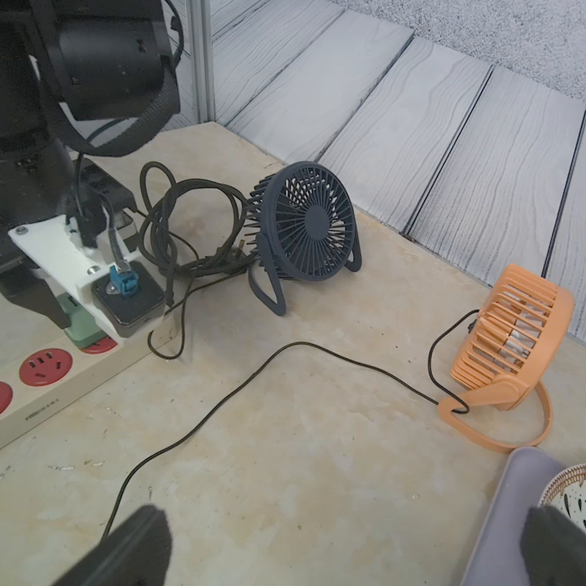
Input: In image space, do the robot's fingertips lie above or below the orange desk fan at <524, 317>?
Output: Below.
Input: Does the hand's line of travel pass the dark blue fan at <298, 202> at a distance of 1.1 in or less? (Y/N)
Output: N.
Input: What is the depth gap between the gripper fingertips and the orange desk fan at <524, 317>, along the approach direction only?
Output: 22.7 cm.
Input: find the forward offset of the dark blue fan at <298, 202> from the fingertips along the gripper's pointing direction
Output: 35.2 cm.
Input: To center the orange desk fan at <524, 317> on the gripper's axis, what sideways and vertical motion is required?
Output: Right by 15.1 cm; down by 7.7 cm.
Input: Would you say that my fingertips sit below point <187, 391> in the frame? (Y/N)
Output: Y.
